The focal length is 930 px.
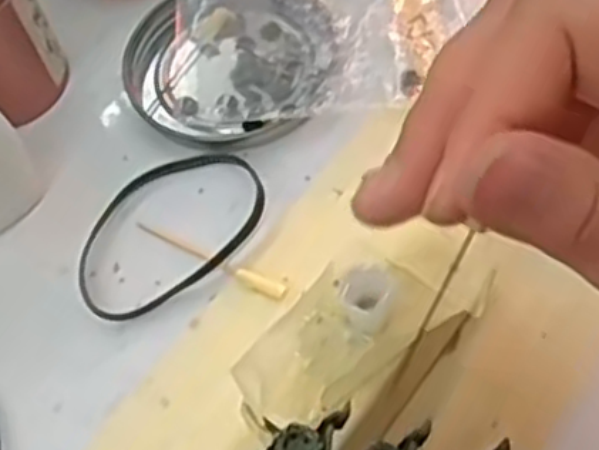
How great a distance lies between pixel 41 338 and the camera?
0.307m

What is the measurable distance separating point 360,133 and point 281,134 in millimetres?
28

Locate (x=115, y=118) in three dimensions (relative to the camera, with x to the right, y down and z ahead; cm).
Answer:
(-6.8, -3.9, 34.8)

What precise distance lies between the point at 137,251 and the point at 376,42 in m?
0.112

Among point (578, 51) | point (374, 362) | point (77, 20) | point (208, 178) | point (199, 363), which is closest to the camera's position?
point (578, 51)

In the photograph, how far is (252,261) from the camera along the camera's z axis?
0.309 meters

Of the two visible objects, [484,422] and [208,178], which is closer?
[484,422]

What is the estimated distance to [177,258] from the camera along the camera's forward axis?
316 mm

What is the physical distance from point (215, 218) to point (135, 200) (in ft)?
0.102

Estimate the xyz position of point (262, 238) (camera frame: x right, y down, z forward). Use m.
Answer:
(-0.012, 0.004, 0.312)

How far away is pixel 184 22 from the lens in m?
0.356

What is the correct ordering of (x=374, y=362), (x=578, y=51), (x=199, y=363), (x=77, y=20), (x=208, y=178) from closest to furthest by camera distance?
1. (x=578, y=51)
2. (x=374, y=362)
3. (x=199, y=363)
4. (x=208, y=178)
5. (x=77, y=20)

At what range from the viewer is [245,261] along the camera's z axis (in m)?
0.310

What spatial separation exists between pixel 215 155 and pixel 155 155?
2.2 centimetres

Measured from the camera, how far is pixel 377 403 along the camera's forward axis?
25.0 centimetres

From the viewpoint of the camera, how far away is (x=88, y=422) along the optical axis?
0.292 m

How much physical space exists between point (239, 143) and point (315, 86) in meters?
0.035

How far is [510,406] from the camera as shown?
270 mm

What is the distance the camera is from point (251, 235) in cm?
31.4

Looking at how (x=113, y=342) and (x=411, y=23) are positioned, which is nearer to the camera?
(x=113, y=342)

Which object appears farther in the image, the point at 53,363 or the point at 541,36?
the point at 53,363

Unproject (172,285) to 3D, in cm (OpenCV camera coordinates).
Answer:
(-4.1, 2.0, 31.0)

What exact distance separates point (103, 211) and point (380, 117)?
0.336 ft
